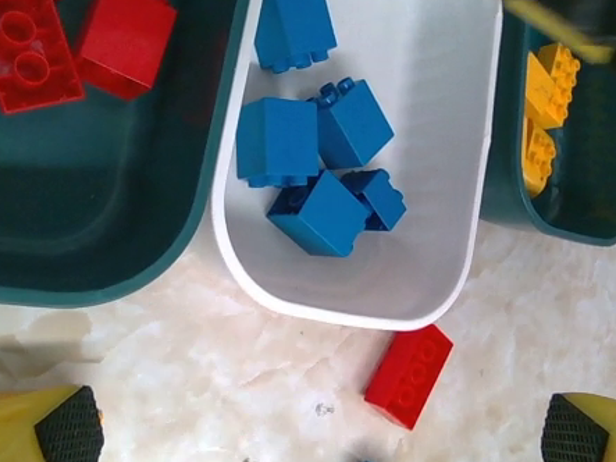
On the screen, to get to the red lego at pixel [408, 372], which vertical direction does the dark teal tray at pixel [74, 202] need to take? Return JSON.
Answer: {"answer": "down"}
Is 10 cm forward too far, in the sense that the gripper's fingertips would go past the red lego at pixel [408, 372]? Return JSON.
Answer: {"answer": false}
Is the lateral offset of the white container at pixel [415, 14] from the gripper's approach axis at most 3 cm? Return JSON.
Answer: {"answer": false}
The white container at pixel [415, 14] is the goal; which way does the dark teal tray at pixel [74, 202] move relative to the camera: farther or closer? Return JSON.
Answer: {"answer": "farther"}
Which way, left or right, should the dark teal tray at pixel [74, 202] be dragged across the image to reach the red lego at pixel [408, 372]? Return JSON.
Answer: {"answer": "right"}
